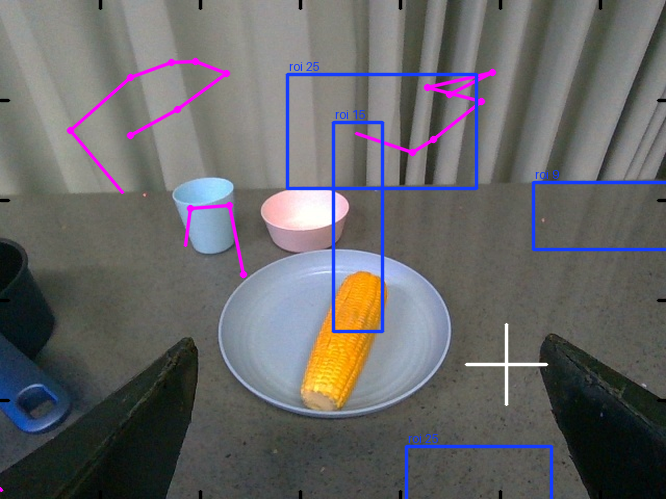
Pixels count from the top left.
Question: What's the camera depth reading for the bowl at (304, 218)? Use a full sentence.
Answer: The camera sees the bowl at (304, 218) at a depth of 59.9 cm.

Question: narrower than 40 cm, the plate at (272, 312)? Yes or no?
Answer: Yes.

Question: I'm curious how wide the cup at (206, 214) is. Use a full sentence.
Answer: The true width of the cup at (206, 214) is 6.6 cm.

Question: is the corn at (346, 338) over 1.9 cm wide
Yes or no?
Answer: Yes.

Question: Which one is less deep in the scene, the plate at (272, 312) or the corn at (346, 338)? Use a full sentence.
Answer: From the camera's viewpoint, the closer of the plate at (272, 312) and the corn at (346, 338) is the corn.

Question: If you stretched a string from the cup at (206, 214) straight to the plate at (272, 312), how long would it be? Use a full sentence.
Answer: The distance separating the cup at (206, 214) and the plate at (272, 312) is roughly 15.6 cm.

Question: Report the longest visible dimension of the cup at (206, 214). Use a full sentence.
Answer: The longest visible dimension of the cup at (206, 214) is 10.2 cm.

